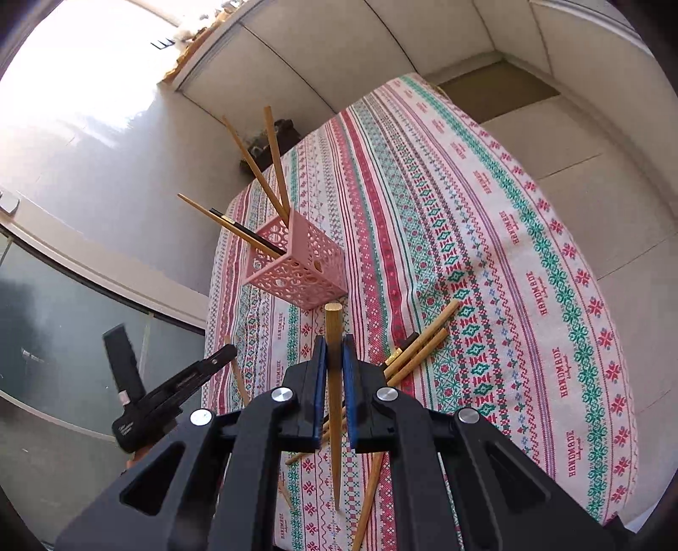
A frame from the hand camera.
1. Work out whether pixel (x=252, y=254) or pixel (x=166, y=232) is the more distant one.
Pixel (x=166, y=232)
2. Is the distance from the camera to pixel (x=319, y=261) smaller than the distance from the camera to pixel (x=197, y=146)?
Yes
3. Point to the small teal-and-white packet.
No small teal-and-white packet in view, so I can't say.
